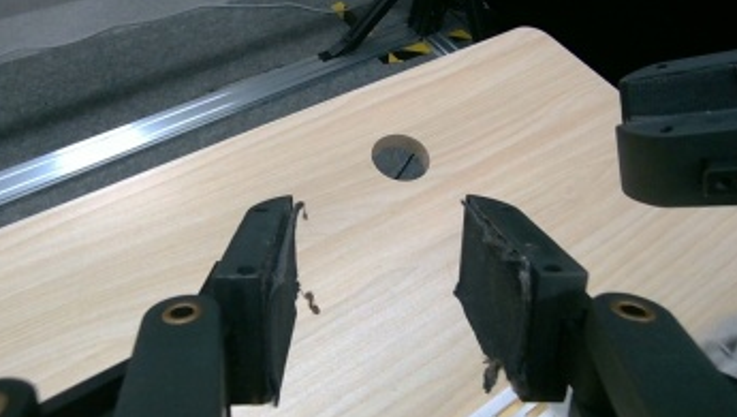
1. closer to camera: the surface at column 137, row 255 or the surface at column 272, row 341? Answer in a sentence.
Weighing the surface at column 137, row 255 against the surface at column 272, row 341 for camera distance, the nearer is the surface at column 272, row 341.
2. Which one is farther, camera-wise: the surface at column 597, row 210 or the surface at column 477, row 400? Answer in a sentence.
Between the surface at column 597, row 210 and the surface at column 477, row 400, the object deeper in the scene is the surface at column 597, row 210.
3. So how far is the surface at column 80, row 103 from the surface at column 477, row 400, in centimetres? Answer in a sentence.
As the crow flies, the surface at column 80, row 103 to the surface at column 477, row 400 is 123 centimeters.
4. How far is the surface at column 142, row 45 from where the picture was taken, in centimetres? Answer in a sentence.
As far as I can tell, the surface at column 142, row 45 is 127 centimeters from the camera.
5. depth of the surface at column 80, row 103
(in centimetres) Answer in a sentence.
The picture puts the surface at column 80, row 103 at a depth of 114 centimeters.
6. Depth estimate for the surface at column 456, row 238, please. (in centimetres) Answer in a sentence.
Looking through the camera, the surface at column 456, row 238 is about 35 centimeters away.
7. Can you measure the surface at column 142, row 45 to the surface at column 456, row 238, in centimetres? Answer in a sentence.
The real-world distance between the surface at column 142, row 45 and the surface at column 456, row 238 is approximately 126 centimeters.
